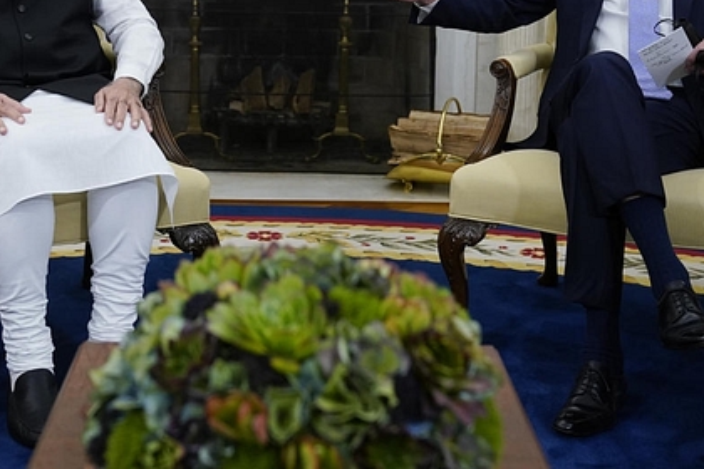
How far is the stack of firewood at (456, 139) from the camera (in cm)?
470.7
